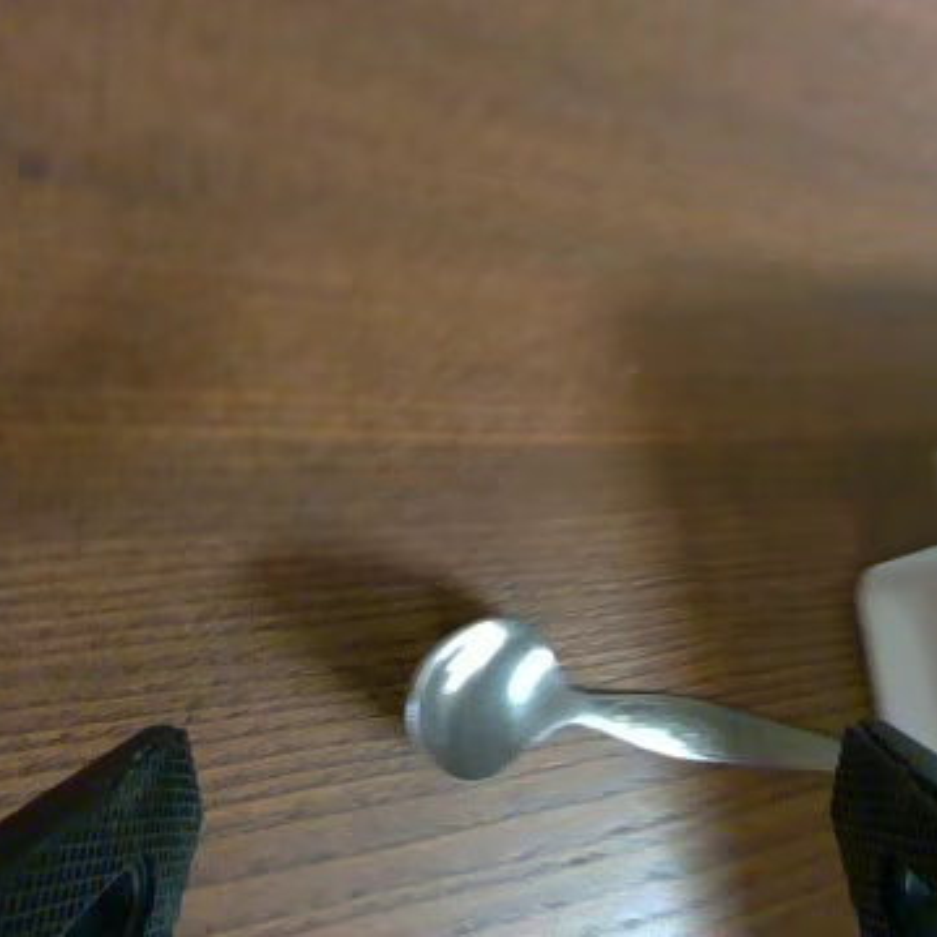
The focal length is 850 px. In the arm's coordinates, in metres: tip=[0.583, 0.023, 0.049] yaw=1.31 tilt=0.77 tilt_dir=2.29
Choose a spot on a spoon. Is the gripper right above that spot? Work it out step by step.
Spoon: pixel (494, 698)
Spot straight below the gripper: (359, 713)
Gap right in the picture ≈ 0.020 m
Gap up in the picture ≈ 0.003 m
Picture right, in the arm's axes = (cos(yaw), sin(yaw)) = (cos(1.31), sin(1.31)) = (0.258, 0.966)
Picture up, in the arm's axes = (-sin(yaw), cos(yaw)) = (-0.966, 0.258)
Move = gap right × picture right + gap up × picture up = 0.020 × (0.258, 0.966) + 0.003 × (-0.966, 0.258) = (0.002, 0.020) m
Target = tip + move = (0.583, 0.023) + (0.002, 0.020) = (0.585, 0.043) m
Distance to move = √(0.002² + 0.020²) = 0.02010 m
Lined up (within 0.02 m)? 0.02010 ≥ 0.02, so no
